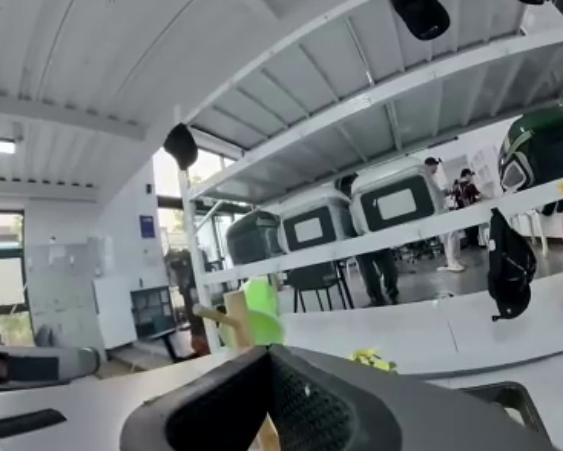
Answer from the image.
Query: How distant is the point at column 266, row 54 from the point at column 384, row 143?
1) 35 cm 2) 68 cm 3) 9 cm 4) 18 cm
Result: 2
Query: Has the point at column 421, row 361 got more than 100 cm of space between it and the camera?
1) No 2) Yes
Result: 1
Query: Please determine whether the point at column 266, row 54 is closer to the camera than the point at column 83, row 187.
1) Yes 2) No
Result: 1
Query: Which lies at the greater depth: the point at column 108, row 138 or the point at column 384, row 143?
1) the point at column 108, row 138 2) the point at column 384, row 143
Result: 1
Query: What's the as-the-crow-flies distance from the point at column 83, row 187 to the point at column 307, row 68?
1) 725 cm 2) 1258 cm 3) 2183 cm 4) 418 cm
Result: 4
